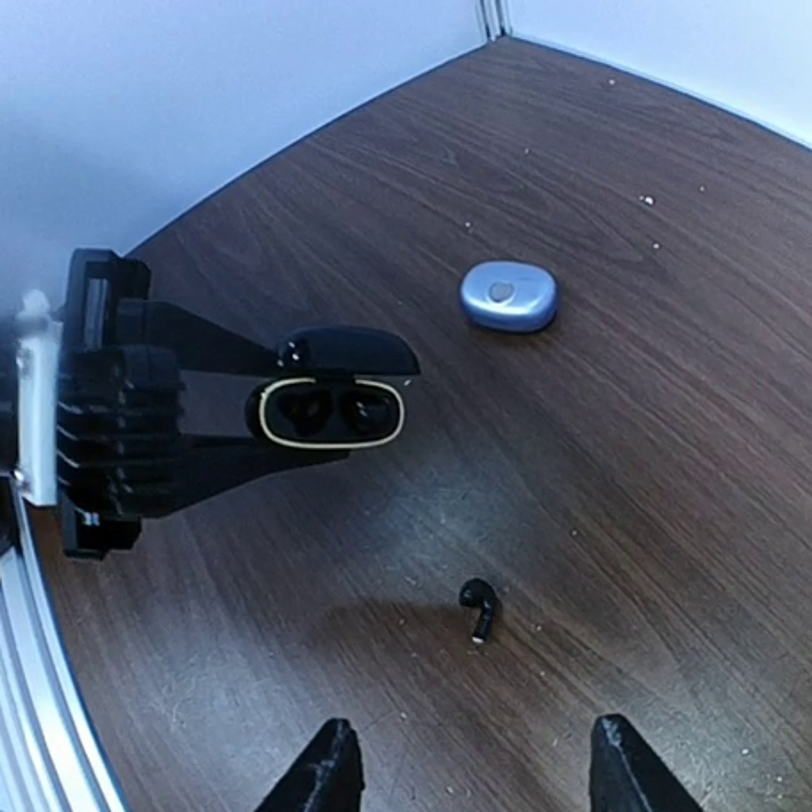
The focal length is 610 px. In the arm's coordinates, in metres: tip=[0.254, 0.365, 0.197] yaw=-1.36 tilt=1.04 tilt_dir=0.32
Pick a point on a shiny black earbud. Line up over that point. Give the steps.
Shiny black earbud: pixel (479, 593)
Where the gripper would land: (550, 777)
Error right in the image ≈ -0.030 m
Error up in the image ≈ 0.092 m
Image right, in the arm's axes = (cos(yaw), sin(yaw)) = (cos(-1.36), sin(-1.36)) = (0.209, -0.978)
Image up, in the arm's axes = (-sin(yaw), cos(yaw)) = (0.978, 0.209)
Move = error right × image right + error up × image up = -0.030 × (0.209, -0.978) + 0.092 × (0.978, 0.209) = (0.084, 0.049) m
Target = tip + move = (0.254, 0.365) + (0.084, 0.049) = (0.338, 0.414) m
Distance to move = √(0.084² + 0.049²) = 0.097 m
Already lined up (within 0.02 m)? 0.097 ≥ 0.02, so no
